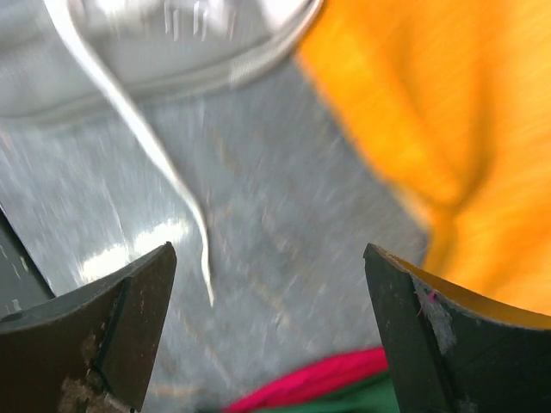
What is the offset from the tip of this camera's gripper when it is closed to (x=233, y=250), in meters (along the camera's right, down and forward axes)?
(-0.031, 0.015, 0.126)

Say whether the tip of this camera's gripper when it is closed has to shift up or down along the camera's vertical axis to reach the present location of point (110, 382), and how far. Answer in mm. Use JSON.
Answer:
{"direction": "down", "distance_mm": 27}

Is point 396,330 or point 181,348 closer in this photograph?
point 396,330

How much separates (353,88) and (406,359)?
0.635 feet

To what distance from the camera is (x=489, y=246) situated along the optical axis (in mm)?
216

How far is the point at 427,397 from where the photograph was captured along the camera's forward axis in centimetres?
9.2

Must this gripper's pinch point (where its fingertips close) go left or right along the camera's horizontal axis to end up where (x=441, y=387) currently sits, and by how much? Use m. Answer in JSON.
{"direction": "right", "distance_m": 0.044}

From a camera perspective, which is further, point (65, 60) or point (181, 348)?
point (181, 348)

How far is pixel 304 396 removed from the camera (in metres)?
0.293

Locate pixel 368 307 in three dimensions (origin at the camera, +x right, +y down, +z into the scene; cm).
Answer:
(8.5, 9.0, 30.0)

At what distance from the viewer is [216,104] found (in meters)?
0.252

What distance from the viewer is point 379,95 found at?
0.781 ft

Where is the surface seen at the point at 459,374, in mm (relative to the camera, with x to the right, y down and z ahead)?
(42, 38, 76)

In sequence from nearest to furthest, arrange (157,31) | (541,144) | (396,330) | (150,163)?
1. (396,330)
2. (541,144)
3. (157,31)
4. (150,163)

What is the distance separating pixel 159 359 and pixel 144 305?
7.91 inches

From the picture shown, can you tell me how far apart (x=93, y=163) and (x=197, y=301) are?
0.443ft

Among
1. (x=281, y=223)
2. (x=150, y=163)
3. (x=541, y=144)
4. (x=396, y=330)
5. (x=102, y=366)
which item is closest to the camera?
(x=102, y=366)

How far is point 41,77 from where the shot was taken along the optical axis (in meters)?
0.191

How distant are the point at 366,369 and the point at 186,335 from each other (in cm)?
16.2

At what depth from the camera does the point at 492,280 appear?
21.8 centimetres

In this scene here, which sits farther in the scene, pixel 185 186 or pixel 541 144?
pixel 185 186

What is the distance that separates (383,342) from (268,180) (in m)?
0.165

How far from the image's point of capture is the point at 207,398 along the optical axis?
0.296 m

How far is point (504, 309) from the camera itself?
0.260 feet

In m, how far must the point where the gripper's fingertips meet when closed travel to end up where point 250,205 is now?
0.124

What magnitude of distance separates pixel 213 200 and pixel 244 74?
9.7 cm

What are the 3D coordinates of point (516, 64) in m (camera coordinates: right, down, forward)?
(0.117, -0.069, 0.161)
